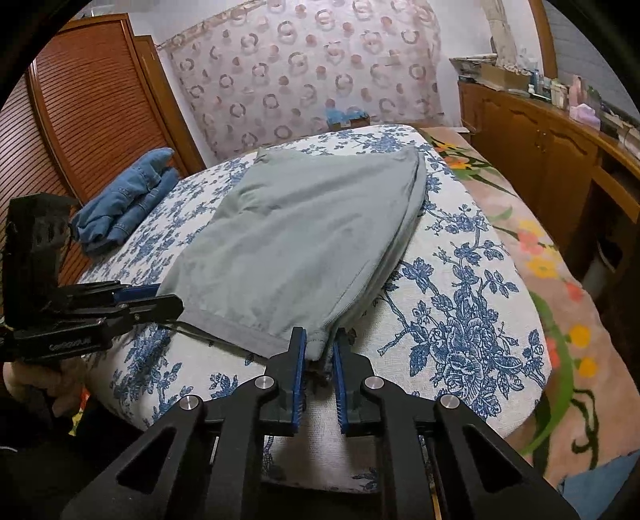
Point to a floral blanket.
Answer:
(540, 256)

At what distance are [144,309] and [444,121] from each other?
2269 millimetres

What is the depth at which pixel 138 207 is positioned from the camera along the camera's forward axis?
361 millimetres

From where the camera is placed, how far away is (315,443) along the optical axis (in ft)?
0.326

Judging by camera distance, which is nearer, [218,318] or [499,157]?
[218,318]

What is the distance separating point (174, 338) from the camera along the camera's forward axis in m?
0.165

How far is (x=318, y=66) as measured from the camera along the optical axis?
1.424m

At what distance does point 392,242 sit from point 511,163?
1.571m

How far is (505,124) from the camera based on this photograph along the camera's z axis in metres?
0.954

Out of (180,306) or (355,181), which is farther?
(355,181)

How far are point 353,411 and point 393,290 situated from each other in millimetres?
93

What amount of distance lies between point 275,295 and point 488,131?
186.4 cm

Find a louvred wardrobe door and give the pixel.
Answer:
(88, 120)

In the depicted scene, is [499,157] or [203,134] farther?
[203,134]

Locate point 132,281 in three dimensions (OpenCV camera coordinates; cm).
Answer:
(-22.8, 0.8, 24.3)

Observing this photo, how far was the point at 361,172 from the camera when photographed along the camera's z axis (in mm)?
237

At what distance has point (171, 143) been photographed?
3.570 ft

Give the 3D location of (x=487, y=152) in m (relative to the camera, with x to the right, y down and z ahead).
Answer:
(1.207, -0.872, 1.303)

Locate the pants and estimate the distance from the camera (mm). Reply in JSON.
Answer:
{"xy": [304, 231], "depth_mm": 190}

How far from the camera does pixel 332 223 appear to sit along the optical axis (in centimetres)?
18.9
